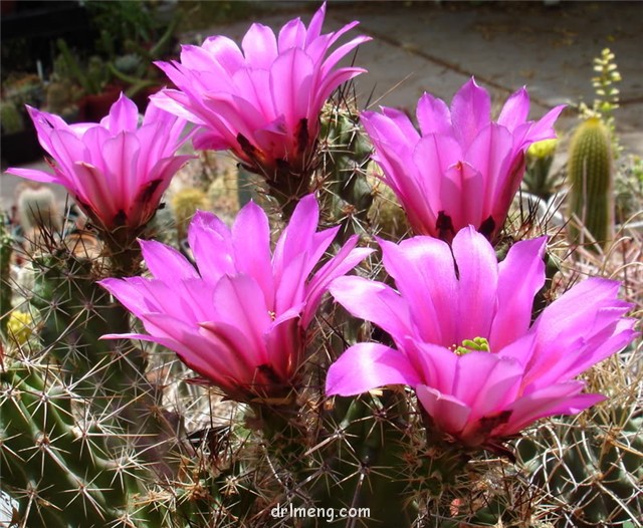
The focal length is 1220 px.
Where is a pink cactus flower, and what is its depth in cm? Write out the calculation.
Pixel: (477, 334)
Edges: (333, 295), (619, 349)
Span in pixels = √((619 − 333)² + (349 − 295)²) = 291 px
Physical span ≈ 7.2 cm
Distance from the camera = focal length × physical span ÷ span in pixels = 1220 × 7.2 ÷ 291 = 30.2 cm
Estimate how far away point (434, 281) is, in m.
0.312
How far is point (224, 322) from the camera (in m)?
0.307
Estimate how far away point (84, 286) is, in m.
0.411
